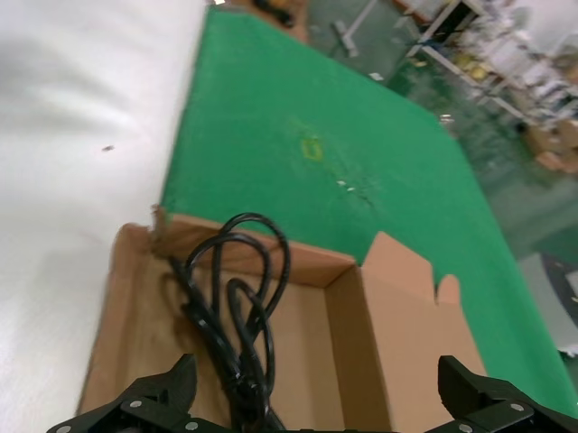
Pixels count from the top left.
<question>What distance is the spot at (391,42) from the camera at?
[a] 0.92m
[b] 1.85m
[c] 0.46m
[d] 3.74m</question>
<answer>d</answer>
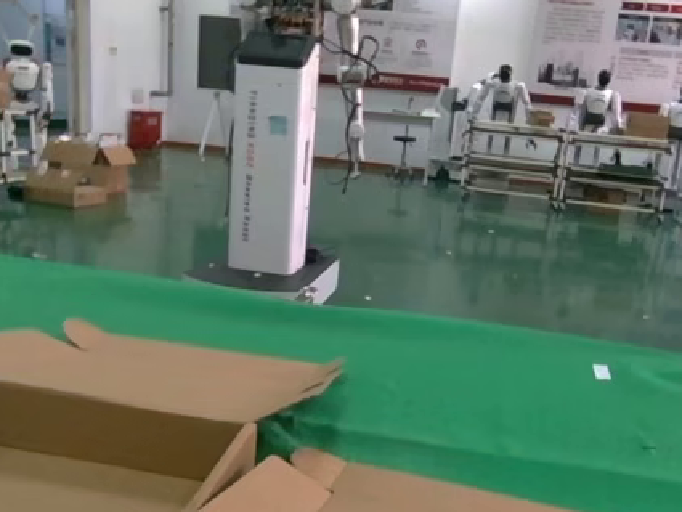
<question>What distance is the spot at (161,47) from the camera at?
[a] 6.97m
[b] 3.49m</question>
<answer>a</answer>
